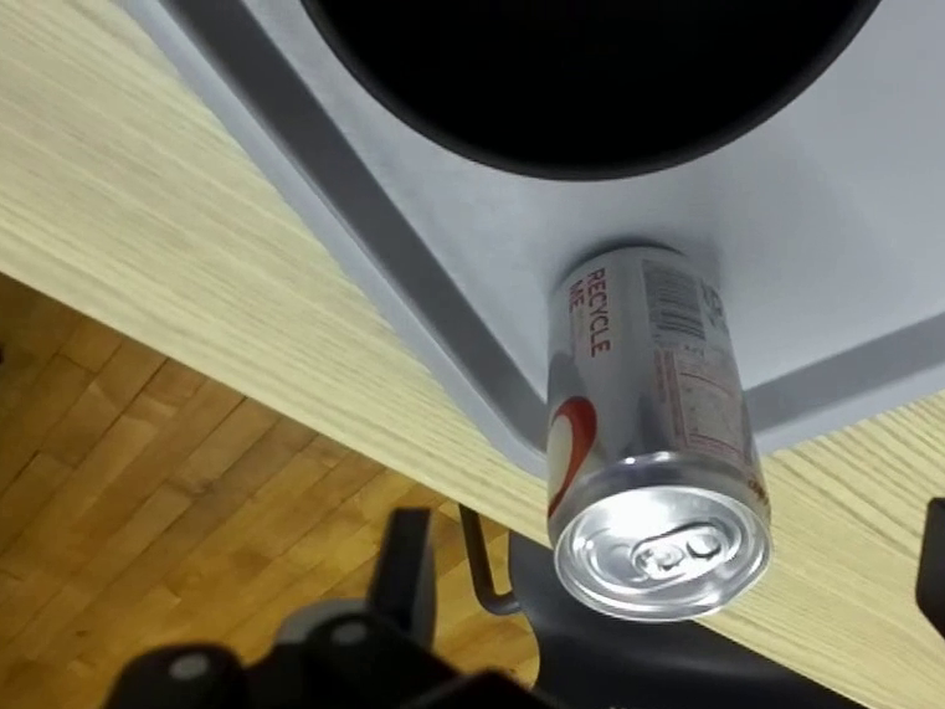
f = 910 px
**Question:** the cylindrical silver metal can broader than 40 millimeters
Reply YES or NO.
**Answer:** YES

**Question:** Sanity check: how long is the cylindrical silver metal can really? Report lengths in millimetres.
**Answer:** 111 millimeters

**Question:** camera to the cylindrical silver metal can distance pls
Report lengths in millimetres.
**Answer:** 212 millimeters

